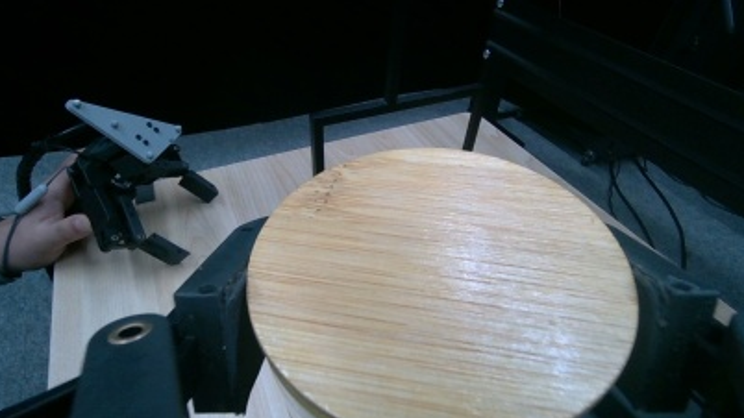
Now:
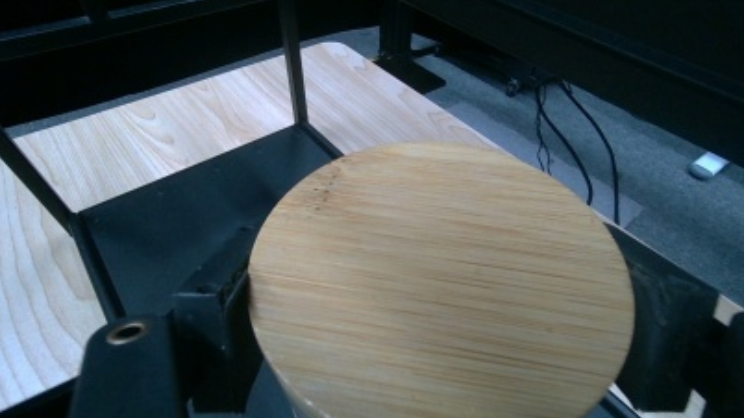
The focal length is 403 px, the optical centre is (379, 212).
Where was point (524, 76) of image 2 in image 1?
[601, 149]
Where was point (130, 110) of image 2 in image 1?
[336, 145]
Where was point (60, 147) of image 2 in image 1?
[296, 165]
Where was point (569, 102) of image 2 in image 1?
[642, 178]
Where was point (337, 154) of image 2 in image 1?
hidden
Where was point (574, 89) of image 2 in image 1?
[649, 166]
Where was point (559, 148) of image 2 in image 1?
[630, 221]
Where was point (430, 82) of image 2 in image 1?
hidden
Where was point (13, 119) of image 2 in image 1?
hidden
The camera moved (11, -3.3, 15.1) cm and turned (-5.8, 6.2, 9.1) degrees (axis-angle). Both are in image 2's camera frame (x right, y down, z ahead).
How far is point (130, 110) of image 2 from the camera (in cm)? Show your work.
Same point in image 1: (336, 145)
Lens distortion: small
Corrected for the turn = (336, 145) rotated by (5.8, -6.2, -9.1) degrees = (276, 112)
Disparity in x = 276 - 130 = 146 px
Pixels from centre = 276 - 379 = -103 px
Depth = (focal length * move right - pixels from centre * move ahead) / disparity = (403 * 11 - (-103) * 15.1) / 146 = (4433 - (-1555.3)) / 146 = 5988.3 / 146 = 41.0 cm
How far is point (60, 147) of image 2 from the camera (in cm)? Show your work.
Same point in image 1: (296, 165)
Lens distortion: small
Corrected for the turn = (296, 165) rotated by (5.8, -6.2, -9.1) degrees = (238, 139)
Disparity in x = 238 - 60 = 178 px
Pixels from centre = 238 - 379 = -141 px
Depth = (focal length * move right - pixels from centre * move ahead) / disparity = (403 * 11 - (-141) * 15.1) / 178 = (4433 - (-2129.1)) / 178 = 6562.1 / 178 = 36.9 cm
